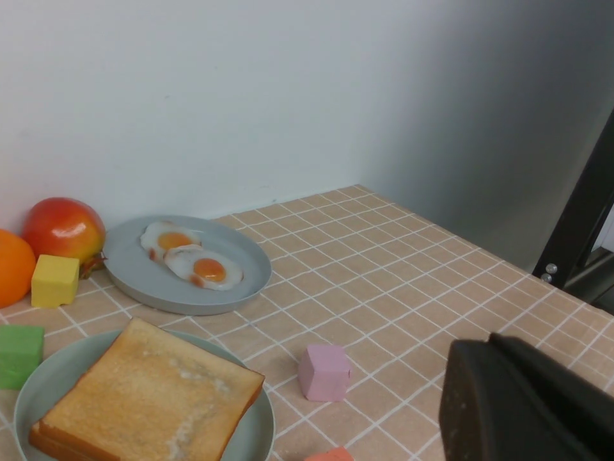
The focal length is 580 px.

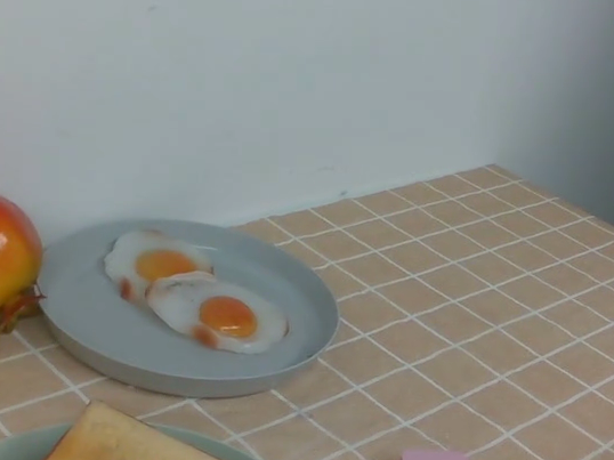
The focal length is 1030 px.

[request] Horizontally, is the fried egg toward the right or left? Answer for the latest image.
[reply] Left
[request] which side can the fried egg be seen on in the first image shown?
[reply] Left
